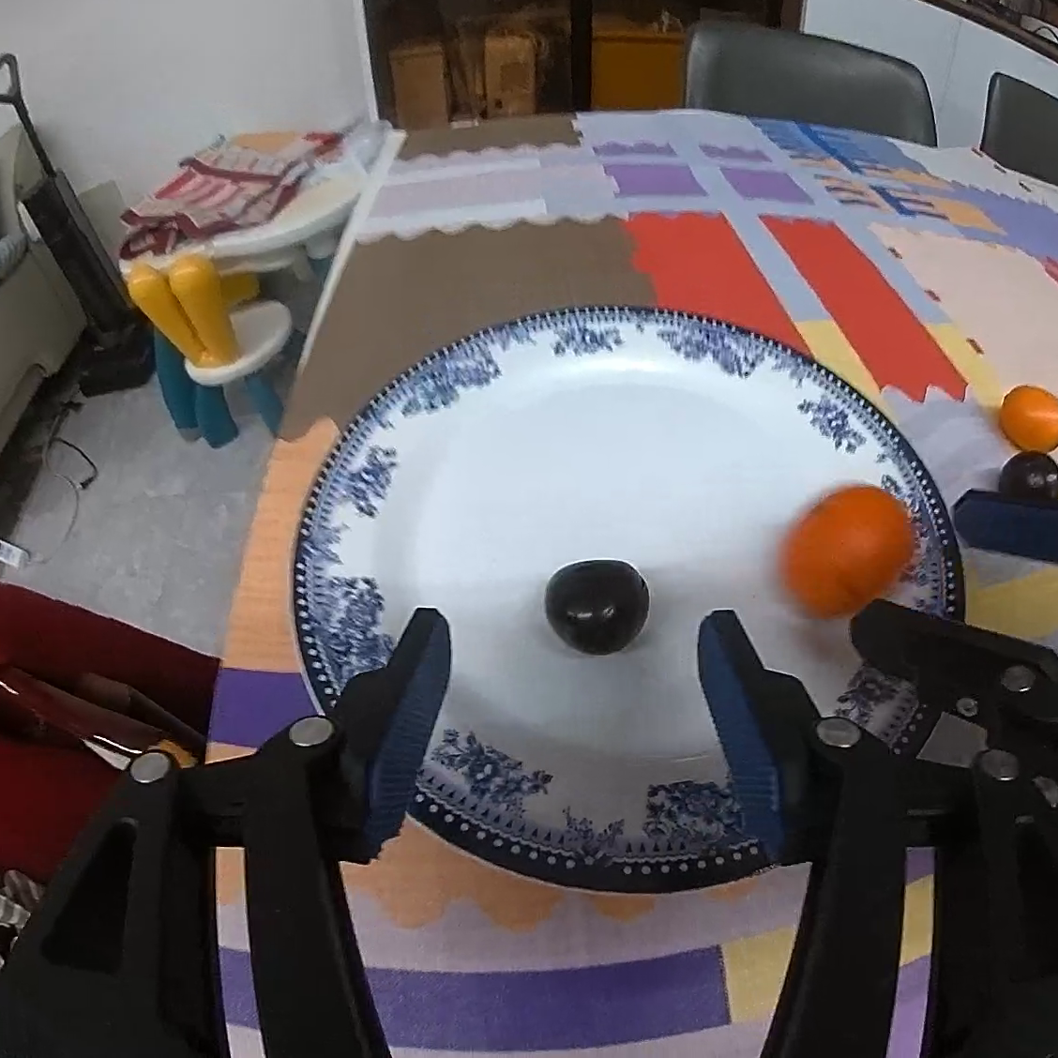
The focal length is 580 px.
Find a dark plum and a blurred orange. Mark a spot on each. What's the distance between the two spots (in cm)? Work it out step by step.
Dark plum: pixel (595, 607), depth ~ 14.6 cm
Blurred orange: pixel (846, 549), depth ~ 14.9 cm
Offset in the image plane ~ 7.3 cm
Depth offset = 14.9 - 14.6 = 0.3 cm
Straight-line distance = sqrt(offset in the image plane**2 + depth offset**2) = sqrt(7.3**2 + 0.3**2) = 7.3 cm
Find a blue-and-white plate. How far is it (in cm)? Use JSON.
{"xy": [488, 438], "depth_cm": 21.1}
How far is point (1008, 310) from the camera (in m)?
0.29
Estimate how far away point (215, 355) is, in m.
0.98
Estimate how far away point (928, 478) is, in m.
0.18
